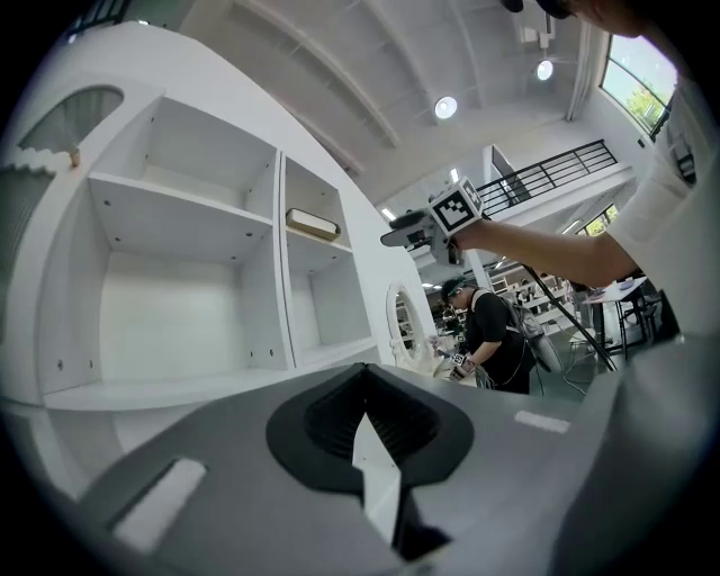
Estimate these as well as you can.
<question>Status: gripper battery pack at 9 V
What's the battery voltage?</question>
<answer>The battery pack is at 9 V.</answer>
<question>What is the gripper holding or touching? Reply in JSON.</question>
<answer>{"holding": "a thin, pointed white piece, possibly part of the gripper itself", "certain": false}</answer>
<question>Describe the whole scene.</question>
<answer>A wide fisheye view shows a mostly empty white shelving unit on the left, with a small cream and dark box-like item on one shelf. On the right, a person's arm holds up a device with a black and white square marker, and another person in black wearing a backpack works further back. The room is large and bright, with a high white ceiling, hanging lights and an upper level with a black railing.</answer>
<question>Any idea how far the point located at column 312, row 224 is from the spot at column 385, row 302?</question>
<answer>907 mm</answer>
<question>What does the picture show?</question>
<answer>It shows a gripper's view of a white shelving unit in a large, bright room where people are using hand-held devices with square markers.</answer>
